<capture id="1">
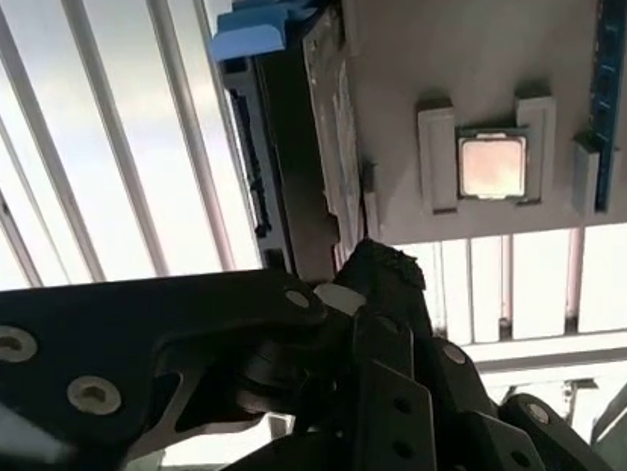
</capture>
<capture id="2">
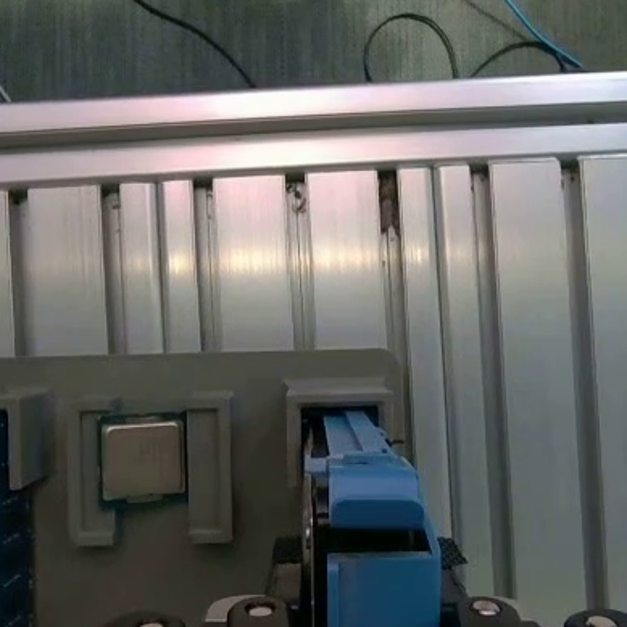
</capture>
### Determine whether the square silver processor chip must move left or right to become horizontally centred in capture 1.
left

